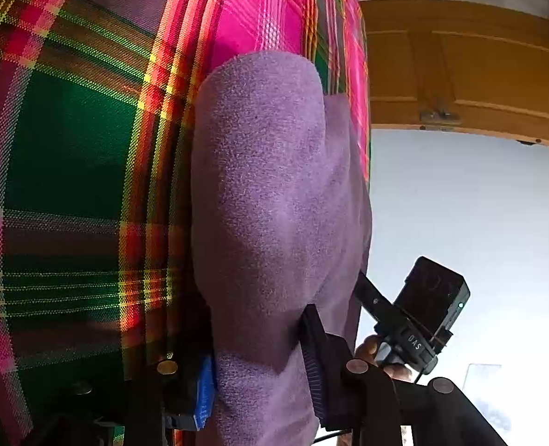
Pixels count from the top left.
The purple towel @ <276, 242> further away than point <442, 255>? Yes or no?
no

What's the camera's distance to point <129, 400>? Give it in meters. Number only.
0.059

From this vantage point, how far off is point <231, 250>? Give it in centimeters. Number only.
9.4

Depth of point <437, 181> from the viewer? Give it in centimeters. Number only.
121.8

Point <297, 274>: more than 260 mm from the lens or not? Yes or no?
no

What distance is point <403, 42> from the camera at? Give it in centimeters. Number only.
120.0

